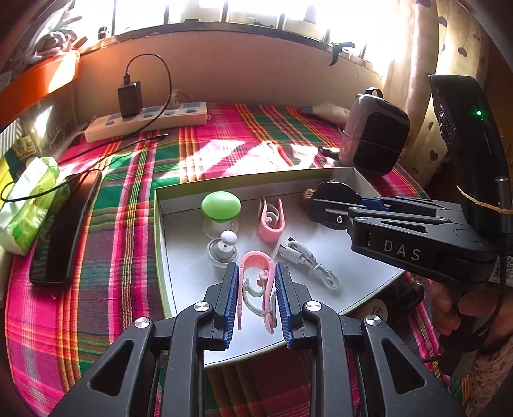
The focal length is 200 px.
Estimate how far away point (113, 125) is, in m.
0.263
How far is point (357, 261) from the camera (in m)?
0.182
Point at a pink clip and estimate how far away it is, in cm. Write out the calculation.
Position in the image: (271, 222)
Edges: (269, 242), (273, 205)
Size in the image = √((273 - 269)² + (242 - 205)²) = 37 px
True size ≈ 3.7 cm
Depth = focal length · true size / size in the image = 200 · 3.7 / 37 = 20.0 cm
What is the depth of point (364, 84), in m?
0.453
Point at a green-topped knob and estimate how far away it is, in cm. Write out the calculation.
Position in the image: (220, 206)
Edges: (201, 206), (240, 206)
Size in the image = 240 - 201 = 39 px
True size ≈ 3.3 cm
Depth = focal length · true size / size in the image = 200 · 3.3 / 39 = 16.9 cm
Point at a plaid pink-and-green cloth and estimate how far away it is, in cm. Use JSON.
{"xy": [114, 294], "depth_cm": 12.4}
